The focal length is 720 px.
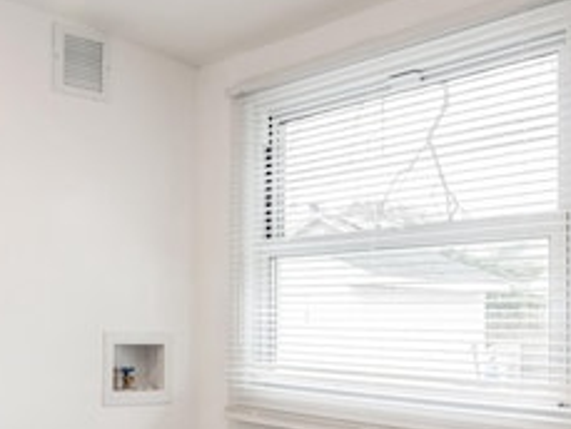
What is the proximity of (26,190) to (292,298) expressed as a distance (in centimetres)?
91

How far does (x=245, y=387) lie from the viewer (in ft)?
7.86

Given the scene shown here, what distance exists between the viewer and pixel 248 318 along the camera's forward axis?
2452 mm

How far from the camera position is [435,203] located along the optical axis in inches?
84.0

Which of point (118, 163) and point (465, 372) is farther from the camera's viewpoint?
point (118, 163)

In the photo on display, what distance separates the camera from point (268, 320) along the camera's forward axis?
7.97 feet

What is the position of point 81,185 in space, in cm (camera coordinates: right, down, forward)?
(-64, -10, 223)

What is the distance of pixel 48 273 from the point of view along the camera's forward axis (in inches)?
82.6

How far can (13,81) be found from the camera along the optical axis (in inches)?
82.0

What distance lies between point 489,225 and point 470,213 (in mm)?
71

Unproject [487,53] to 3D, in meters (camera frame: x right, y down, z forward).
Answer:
(0.47, -0.38, 2.12)

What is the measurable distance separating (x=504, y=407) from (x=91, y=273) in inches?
47.3

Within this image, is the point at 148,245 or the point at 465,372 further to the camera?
the point at 148,245

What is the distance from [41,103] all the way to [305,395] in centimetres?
120

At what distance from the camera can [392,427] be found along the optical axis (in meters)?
2.06

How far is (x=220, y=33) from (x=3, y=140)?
802 mm

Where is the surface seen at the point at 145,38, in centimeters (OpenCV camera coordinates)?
(-47, -57, 246)

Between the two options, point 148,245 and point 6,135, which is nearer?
point 6,135

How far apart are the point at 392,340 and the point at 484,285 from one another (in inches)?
11.1

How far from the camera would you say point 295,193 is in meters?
2.45

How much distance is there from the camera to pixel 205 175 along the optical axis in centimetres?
264
